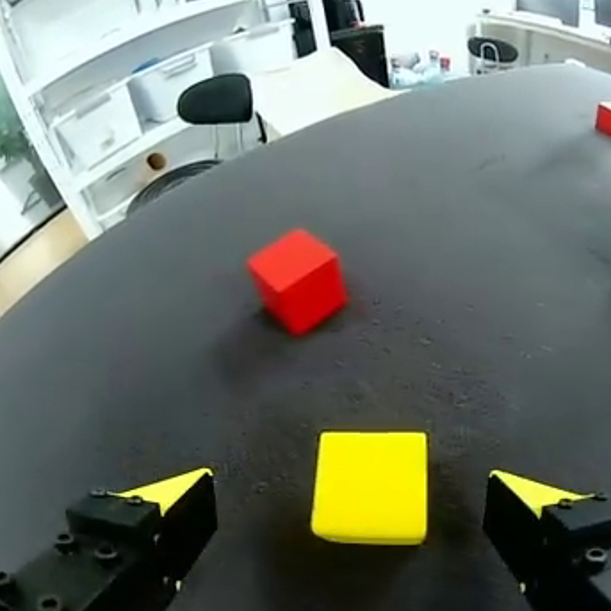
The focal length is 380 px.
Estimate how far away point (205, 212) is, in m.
0.25
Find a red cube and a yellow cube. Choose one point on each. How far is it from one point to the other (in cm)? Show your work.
Red cube: at (298, 276), depth ≈ 15.2 cm
Yellow cube: at (369, 501), depth ≈ 9.5 cm
Gap across the image ≈ 7.4 cm
Depth gap = 15.2 - 9.5 = 5.7 cm
Distance = sqrt(gap across the image^2 + depth gap^2) = sqrt(7.4^2 + 5.7^2) = 9.3 cm
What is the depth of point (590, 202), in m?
0.21
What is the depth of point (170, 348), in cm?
17.7
